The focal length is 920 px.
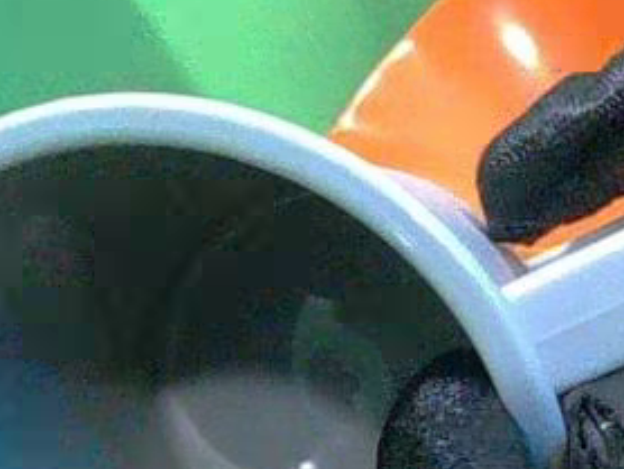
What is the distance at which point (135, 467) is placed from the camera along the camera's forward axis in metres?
0.14

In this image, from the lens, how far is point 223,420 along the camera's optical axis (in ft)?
0.48

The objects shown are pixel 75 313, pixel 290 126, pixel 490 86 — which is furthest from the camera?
pixel 490 86

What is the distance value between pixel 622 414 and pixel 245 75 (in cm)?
33.6

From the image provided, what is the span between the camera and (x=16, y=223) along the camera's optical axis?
0.335ft

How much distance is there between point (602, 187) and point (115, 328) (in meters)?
0.07

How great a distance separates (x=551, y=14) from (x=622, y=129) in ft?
0.96

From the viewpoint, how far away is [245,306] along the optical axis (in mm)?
141

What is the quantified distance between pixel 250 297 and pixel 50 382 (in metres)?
0.03

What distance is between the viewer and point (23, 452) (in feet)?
0.41

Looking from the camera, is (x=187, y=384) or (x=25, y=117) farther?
(x=187, y=384)

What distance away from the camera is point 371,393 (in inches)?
5.43

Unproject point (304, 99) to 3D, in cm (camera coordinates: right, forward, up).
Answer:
(-0.3, 41.2, 5.7)

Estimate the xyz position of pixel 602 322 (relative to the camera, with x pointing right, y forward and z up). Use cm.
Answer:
(2.6, 8.0, -0.8)

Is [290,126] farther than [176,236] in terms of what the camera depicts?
No

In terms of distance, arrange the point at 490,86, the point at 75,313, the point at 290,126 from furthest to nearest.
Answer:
the point at 490,86
the point at 75,313
the point at 290,126

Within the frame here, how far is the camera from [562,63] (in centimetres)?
39.4

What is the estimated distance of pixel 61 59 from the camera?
357mm

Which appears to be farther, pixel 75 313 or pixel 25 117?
pixel 75 313

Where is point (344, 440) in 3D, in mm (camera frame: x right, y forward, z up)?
(5, 142, -32)

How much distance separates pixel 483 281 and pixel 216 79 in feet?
1.07

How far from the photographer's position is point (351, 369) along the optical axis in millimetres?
139
